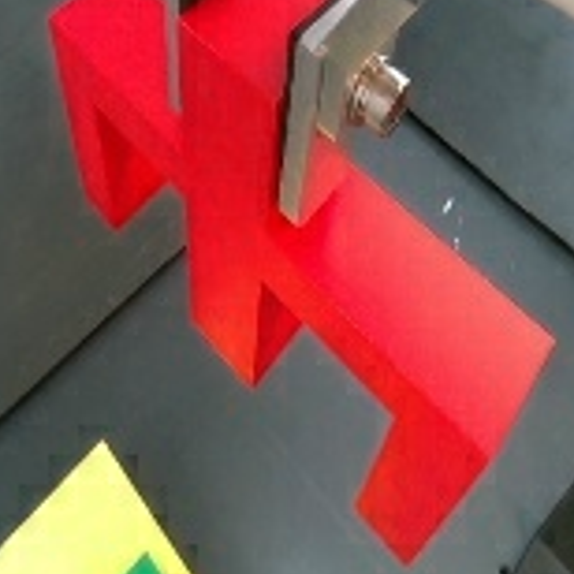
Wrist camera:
Prompt: So how far away from us is the point at (493, 158) in this picture? Use cm.
Response: Estimated at 51.5 centimeters.

Prompt: Verify: the point at (13, 553) has smaller depth from the camera than the point at (273, 449).
Response: yes

Prompt: Estimate the true distance between the point at (493, 68) and the point at (13, 553). Use cm.
Response: Estimated: 45.4 centimeters.

Prompt: Can you estimate how far the point at (493, 158) is from the point at (434, 247)? Use cm.
Response: About 38.9 centimeters, straight-line.

Prompt: what is distance of the point at (542, 549) to the camera
Use cm.
Response: About 37.9 centimeters.

Prompt: What is the direct line distance between the point at (188, 24) and the point at (273, 449)? Use cm.
Response: It's about 28.7 centimeters.

Prompt: From this vantage point, how far off is the point at (493, 68)? Use cm.
Response: It's 51.0 centimeters away.

Prompt: What's the depth to the point at (434, 247)? Use cm.
Response: 15.8 centimeters.

